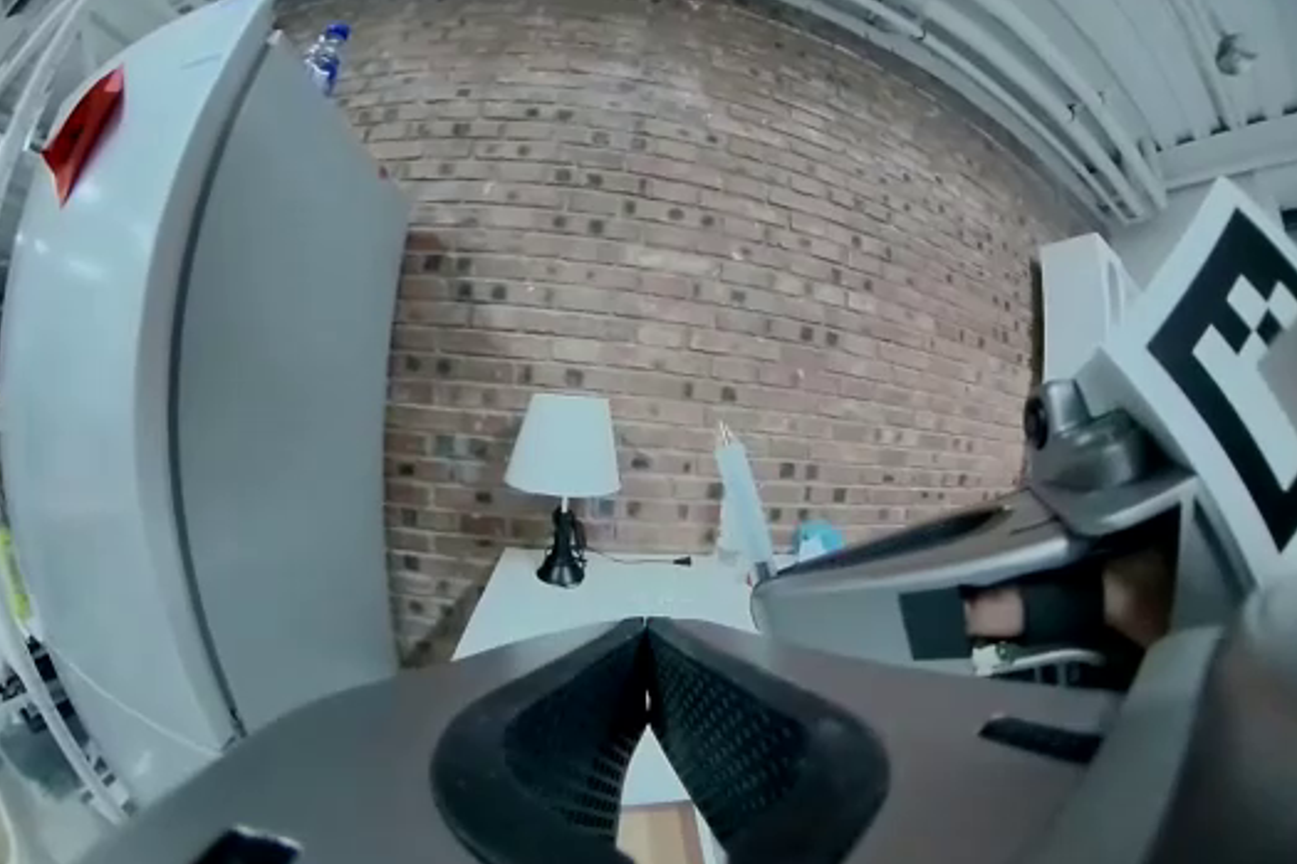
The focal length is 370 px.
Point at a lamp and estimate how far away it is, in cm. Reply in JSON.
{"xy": [565, 451], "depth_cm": 62.2}
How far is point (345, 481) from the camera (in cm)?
56.5
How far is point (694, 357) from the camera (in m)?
0.847
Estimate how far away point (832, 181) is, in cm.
85.3
